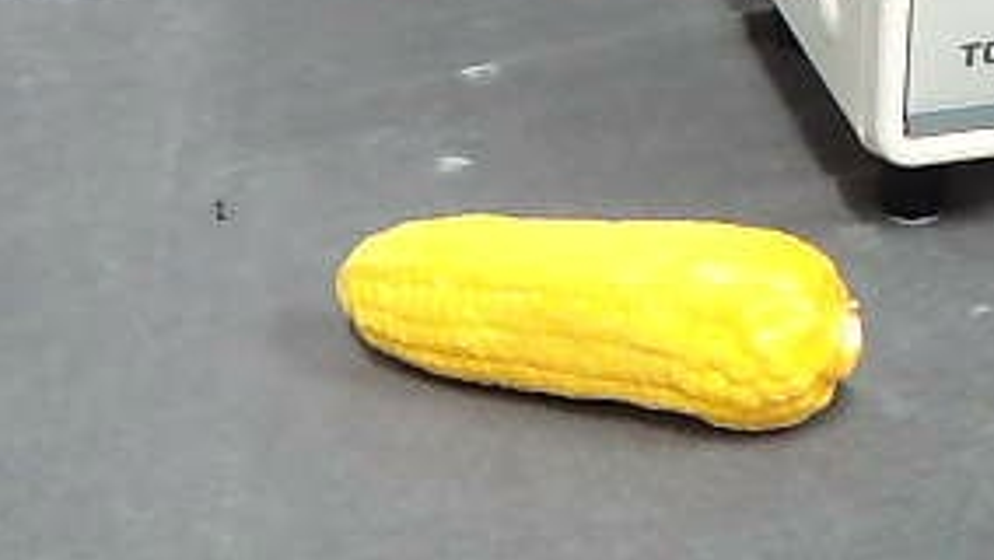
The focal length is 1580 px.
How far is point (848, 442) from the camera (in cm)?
36.3
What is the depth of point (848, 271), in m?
0.428
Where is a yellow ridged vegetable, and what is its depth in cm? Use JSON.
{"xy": [726, 327], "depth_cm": 35.0}
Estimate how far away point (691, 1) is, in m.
0.619
